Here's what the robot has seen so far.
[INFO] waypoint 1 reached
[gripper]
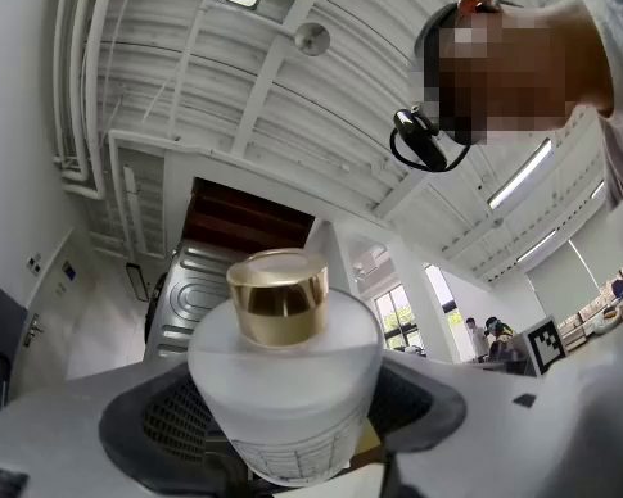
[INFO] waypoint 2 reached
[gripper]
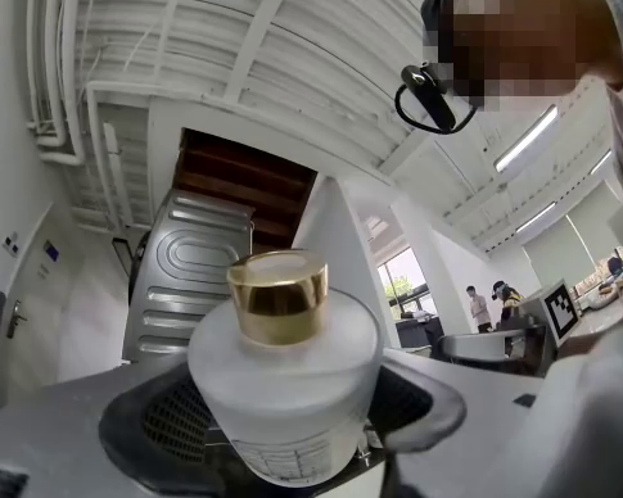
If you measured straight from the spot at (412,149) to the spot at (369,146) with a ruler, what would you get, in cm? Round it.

45 cm.

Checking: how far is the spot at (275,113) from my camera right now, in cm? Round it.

141 cm.

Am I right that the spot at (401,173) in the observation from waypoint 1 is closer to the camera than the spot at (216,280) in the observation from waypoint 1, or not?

Nope.

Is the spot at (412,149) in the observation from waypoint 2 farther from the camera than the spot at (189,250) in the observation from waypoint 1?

Yep.

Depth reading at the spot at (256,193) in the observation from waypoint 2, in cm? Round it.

177 cm.

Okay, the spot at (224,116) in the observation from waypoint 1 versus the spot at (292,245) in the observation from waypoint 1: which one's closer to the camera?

The spot at (224,116) in the observation from waypoint 1.

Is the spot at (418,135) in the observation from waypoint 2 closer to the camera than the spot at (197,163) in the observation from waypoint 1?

Nope.

